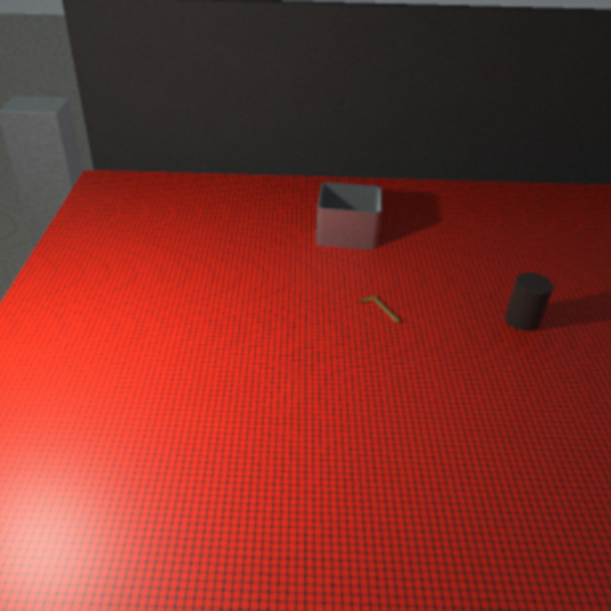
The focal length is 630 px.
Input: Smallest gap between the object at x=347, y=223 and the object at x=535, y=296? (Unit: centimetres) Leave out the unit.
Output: 23.8
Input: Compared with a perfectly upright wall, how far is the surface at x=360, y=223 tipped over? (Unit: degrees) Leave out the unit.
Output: 0
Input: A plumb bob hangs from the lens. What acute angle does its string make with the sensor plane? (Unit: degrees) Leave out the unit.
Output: 38
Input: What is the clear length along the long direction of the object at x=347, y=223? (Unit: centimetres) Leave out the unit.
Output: 9.7
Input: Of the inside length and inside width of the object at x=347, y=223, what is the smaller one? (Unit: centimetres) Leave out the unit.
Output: 8.6
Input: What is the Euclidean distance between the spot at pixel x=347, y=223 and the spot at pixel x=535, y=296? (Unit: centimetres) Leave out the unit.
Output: 31.4
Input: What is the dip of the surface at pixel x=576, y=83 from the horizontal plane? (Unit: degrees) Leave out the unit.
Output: 90
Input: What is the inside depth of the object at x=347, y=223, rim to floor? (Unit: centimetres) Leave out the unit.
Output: 6.6
